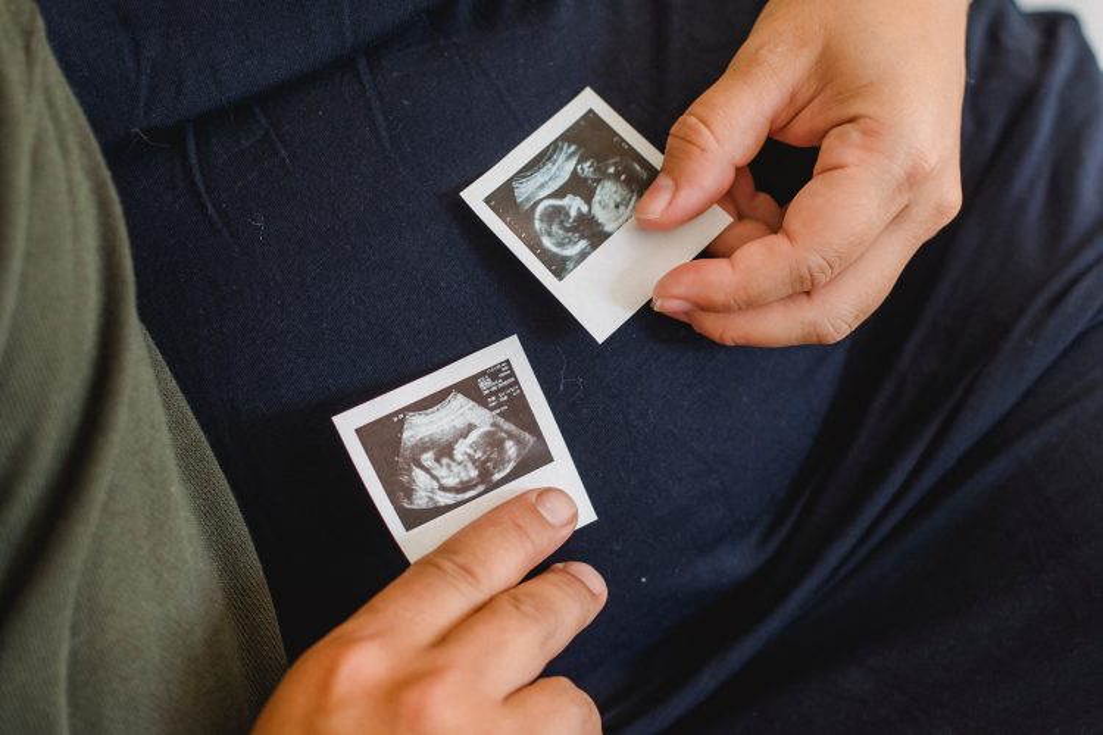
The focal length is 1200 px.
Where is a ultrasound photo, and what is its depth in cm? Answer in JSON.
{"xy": [455, 444], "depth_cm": 36.2}
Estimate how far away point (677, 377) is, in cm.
36.7
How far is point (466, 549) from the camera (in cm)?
33.0
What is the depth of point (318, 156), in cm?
35.9
